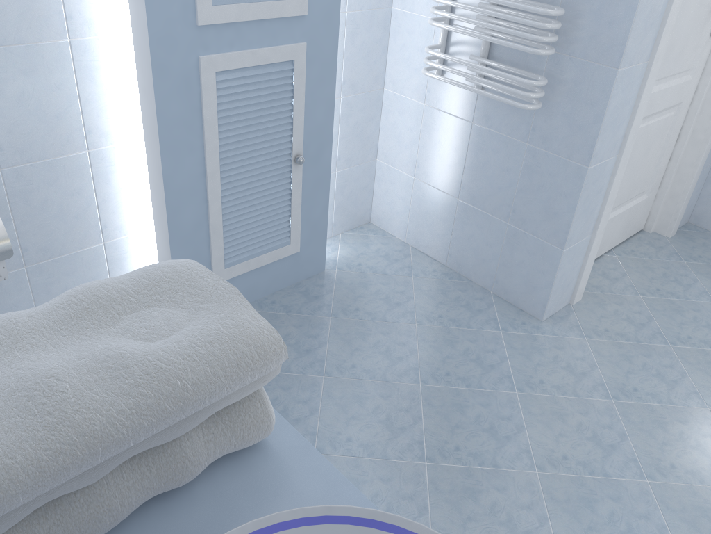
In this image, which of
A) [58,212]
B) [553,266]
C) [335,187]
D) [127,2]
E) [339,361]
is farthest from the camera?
[335,187]

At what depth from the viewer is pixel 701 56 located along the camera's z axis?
8.79ft

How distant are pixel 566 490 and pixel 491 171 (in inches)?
47.4

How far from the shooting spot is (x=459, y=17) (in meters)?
2.14

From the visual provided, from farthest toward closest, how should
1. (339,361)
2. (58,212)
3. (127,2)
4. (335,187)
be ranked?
1. (335,187)
2. (339,361)
3. (58,212)
4. (127,2)

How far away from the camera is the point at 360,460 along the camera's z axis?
5.98 ft

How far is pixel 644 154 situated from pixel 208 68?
6.41ft

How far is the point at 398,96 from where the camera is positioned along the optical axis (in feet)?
8.69

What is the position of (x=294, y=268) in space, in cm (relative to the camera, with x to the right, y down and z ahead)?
(-25, 0, 252)

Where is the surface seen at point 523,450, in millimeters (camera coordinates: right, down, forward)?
(519, 566, 1904)

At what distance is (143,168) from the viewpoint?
2.07m

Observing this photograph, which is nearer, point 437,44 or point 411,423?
point 411,423

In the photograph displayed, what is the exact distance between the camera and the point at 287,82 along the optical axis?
207 centimetres

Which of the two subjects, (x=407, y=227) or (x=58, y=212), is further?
(x=407, y=227)

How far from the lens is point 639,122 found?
2.19m

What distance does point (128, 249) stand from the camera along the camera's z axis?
217 centimetres

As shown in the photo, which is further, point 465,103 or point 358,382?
point 465,103

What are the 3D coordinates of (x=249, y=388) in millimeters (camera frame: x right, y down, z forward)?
(-108, 124, 629)

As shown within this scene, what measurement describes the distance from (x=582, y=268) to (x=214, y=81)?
1590 mm

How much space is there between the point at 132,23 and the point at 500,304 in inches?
66.9

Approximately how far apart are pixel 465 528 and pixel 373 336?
2.70ft

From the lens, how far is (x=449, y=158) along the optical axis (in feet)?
8.37

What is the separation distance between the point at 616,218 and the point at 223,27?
6.47ft
